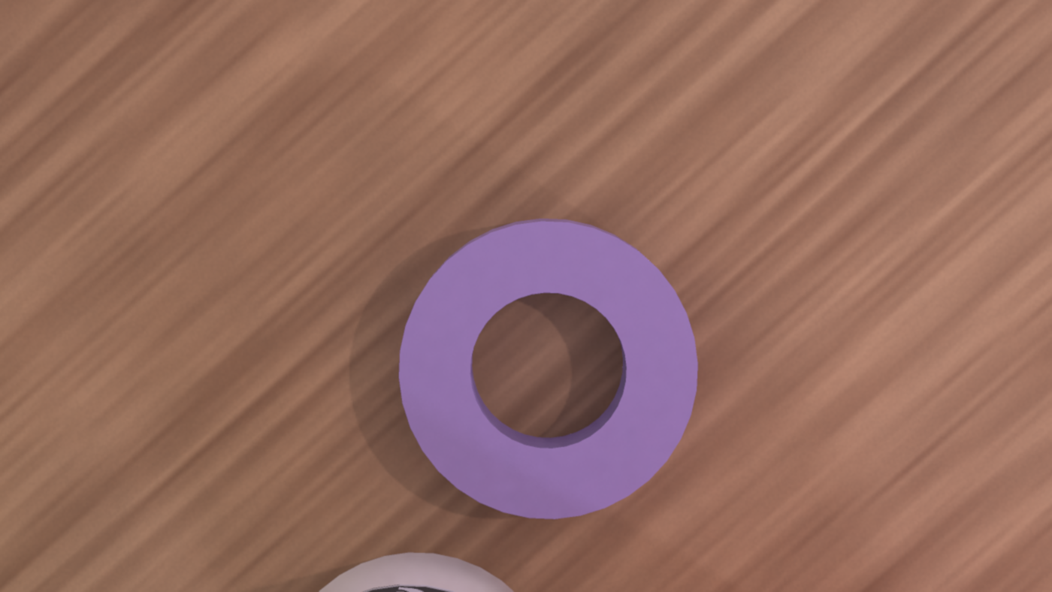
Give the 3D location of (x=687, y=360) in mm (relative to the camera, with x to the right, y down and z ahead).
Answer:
(33, 13, 531)

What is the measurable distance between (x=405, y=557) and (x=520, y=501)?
31 millimetres

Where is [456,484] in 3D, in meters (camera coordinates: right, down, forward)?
(-0.014, 0.039, 0.533)

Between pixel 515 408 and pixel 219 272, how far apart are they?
69 mm

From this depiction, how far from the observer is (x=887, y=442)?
0.552 meters

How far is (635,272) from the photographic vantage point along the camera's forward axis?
0.530 m

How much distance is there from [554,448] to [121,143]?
11.2cm

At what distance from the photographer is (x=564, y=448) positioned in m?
0.533

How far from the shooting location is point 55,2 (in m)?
0.546

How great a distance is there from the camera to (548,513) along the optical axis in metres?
0.533

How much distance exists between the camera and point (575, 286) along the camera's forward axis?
0.531 metres

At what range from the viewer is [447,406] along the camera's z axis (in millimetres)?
532

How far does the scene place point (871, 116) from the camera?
0.547m

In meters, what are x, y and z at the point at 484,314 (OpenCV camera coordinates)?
(-0.009, 0.004, 0.531)

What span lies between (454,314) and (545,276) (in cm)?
2.0

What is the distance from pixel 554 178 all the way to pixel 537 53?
0.026 metres

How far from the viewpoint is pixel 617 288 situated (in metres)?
0.531

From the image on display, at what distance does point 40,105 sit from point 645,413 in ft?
0.468
